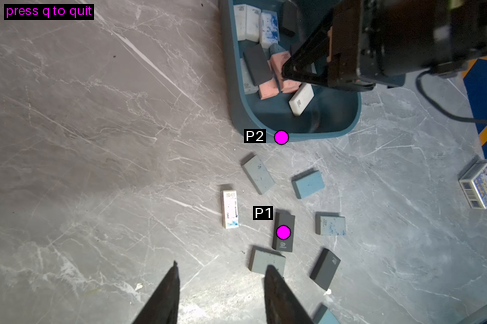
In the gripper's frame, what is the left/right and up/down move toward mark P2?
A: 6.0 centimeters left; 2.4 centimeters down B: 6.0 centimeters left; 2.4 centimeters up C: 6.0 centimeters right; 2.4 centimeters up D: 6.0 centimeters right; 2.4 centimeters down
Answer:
C
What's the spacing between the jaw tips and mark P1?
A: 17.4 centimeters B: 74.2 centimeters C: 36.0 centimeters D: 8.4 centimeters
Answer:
A
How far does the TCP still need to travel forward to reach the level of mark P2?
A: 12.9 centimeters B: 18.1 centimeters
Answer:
A
